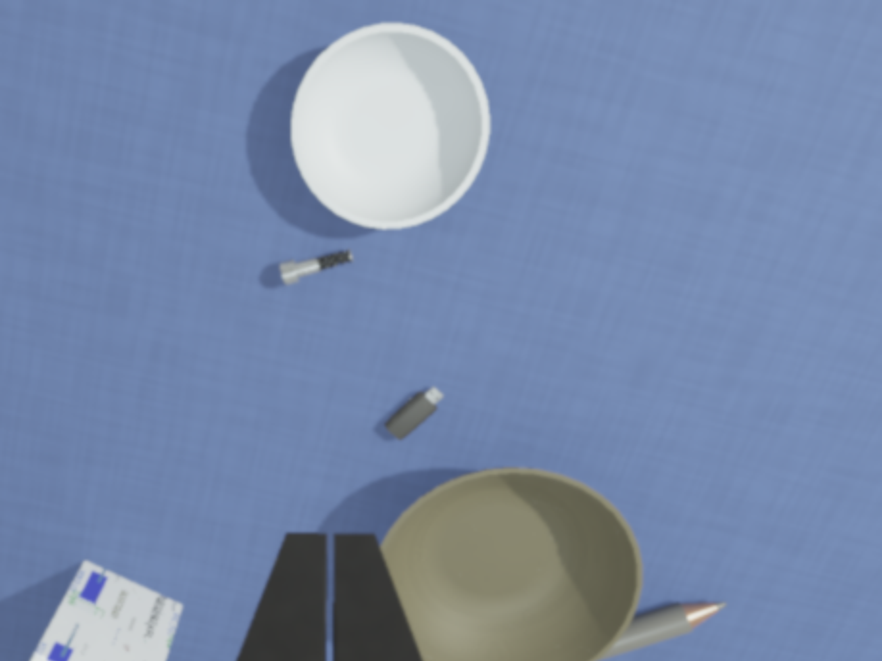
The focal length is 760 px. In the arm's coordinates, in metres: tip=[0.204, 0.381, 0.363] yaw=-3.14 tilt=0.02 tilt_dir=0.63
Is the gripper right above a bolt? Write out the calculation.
Bolt: at (312, 266)
Where the gripper would land: (341, 236)
Error right in the picture ~ -0.015 m
Error up in the picture ~ -0.013 m
Picture right, in the arm's axes = (cos(yaw), sin(yaw)) = (cos(-3.14), sin(-3.14)) = (-1.000, -0.002)
Picture up, in the arm's axes = (-sin(yaw), cos(yaw)) = (0.002, -1.000)
Move = error right * picture right + error up * picture up = -0.015 * (-1.000, -0.002) + (-0.013) * (0.002, -1.000) = (0.015, 0.013) m
New position = tip + move = (0.204, 0.381) + (0.015, 0.013) = (0.219, 0.394) m
Length of the move = sqrt(0.015**2 + 0.013**2) = 0.01985 m
Lined up (within 0.02 m)? 0.01985 < 0.02, so yes
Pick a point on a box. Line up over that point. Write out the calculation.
Box: at (104, 638)
Where the gripper would land: (341, 236)
Error right in the picture ~ -0.125 m
Error up in the picture ~ -0.210 m
Picture right, in the arm's axes = (cos(yaw), sin(yaw)) = (cos(-3.14), sin(-3.14)) = (-1.000, -0.002)
Picture up, in the arm's axes = (-sin(yaw), cos(yaw)) = (0.002, -1.000)
Move = error right * picture right + error up * picture up = -0.125 * (-1.000, -0.002) + (-0.210) * (0.002, -1.000) = (0.125, 0.210) m
New position = tip + move = (0.204, 0.381) + (0.125, 0.210) = (0.329, 0.591) m
Length of the move = sqrt(0.125**2 + 0.210**2) = 0.244 m
Lined up to begin with (within 0.02 m)? 0.244 >= 0.02, so no
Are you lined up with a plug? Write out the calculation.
Plug: at (414, 414)
Where the gripper would land: (341, 236)
Error right in the picture ~ 0.040 m
Error up in the picture ~ -0.094 m
Picture right, in the arm's axes = (cos(yaw), sin(yaw)) = (cos(-3.14), sin(-3.14)) = (-1.000, -0.002)
Picture up, in the arm's axes = (-sin(yaw), cos(yaw)) = (0.002, -1.000)
Move = error right * picture right + error up * picture up = 0.040 * (-1.000, -0.002) + (-0.094) * (0.002, -1.000) = (-0.040, 0.094) m
New position = tip + move = (0.204, 0.381) + (-0.040, 0.094) = (0.164, 0.475) m
Length of the move = sqrt((-0.040)**2 + 0.094**2) = 0.102 m
Lined up (within 0.02 m)? 0.102 >= 0.02, so no
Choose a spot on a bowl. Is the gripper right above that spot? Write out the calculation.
Bowl: at (391, 125)
Where the gripper would land: (341, 236)
Error right in the picture ~ 0.023 m
Error up in the picture ~ 0.054 m
Picture right, in the arm's axes = (cos(yaw), sin(yaw)) = (cos(-3.14), sin(-3.14)) = (-1.000, -0.002)
Picture up, in the arm's axes = (-sin(yaw), cos(yaw)) = (0.002, -1.000)
Move = error right * picture right + error up * picture up = 0.023 * (-1.000, -0.002) + 0.054 * (0.002, -1.000) = (-0.023, -0.054) m
New position = tip + move = (0.204, 0.381) + (-0.023, -0.054) = (0.181, 0.327) m
Length of the move = sqrt((-0.023)**2 + (-0.054)**2) = 0.059 m
Lined up (within 0.02 m)? 0.059 >= 0.02, so no
